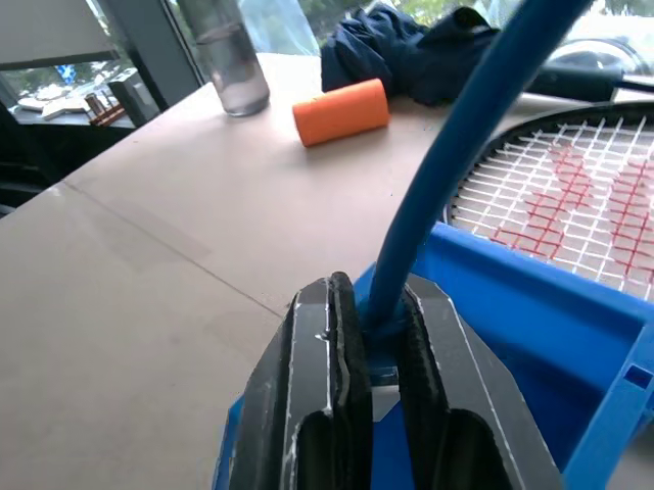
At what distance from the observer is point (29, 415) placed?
30.9 cm

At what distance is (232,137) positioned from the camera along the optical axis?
0.58 m

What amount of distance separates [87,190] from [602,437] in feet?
2.07

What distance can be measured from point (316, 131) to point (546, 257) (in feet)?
0.95

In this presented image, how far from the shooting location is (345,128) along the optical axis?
461 millimetres

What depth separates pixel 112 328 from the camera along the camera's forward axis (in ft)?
1.17

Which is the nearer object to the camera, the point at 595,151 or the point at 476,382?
the point at 476,382

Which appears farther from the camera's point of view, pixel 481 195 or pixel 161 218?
pixel 161 218

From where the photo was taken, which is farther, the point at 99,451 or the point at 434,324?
the point at 99,451

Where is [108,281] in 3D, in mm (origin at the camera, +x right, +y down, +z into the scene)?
(-218, 38, 410)

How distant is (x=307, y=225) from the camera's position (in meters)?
0.39

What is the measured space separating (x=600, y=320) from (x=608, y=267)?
76 millimetres

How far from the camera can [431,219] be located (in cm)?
6.4

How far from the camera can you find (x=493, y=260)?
20.9 cm

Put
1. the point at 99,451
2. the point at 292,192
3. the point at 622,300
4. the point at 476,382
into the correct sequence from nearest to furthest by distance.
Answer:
the point at 476,382, the point at 622,300, the point at 99,451, the point at 292,192

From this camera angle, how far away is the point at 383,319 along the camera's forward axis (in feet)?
0.25

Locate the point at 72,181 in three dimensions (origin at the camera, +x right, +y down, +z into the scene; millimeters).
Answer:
(-379, -97, 606)

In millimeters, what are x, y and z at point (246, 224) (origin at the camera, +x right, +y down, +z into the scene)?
(-77, -21, 418)

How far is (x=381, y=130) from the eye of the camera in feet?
1.56

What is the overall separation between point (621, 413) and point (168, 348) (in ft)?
0.97

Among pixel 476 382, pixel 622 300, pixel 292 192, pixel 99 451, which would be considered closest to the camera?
pixel 476 382

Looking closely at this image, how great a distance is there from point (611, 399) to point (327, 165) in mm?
356

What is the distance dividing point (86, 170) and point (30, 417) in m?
0.42
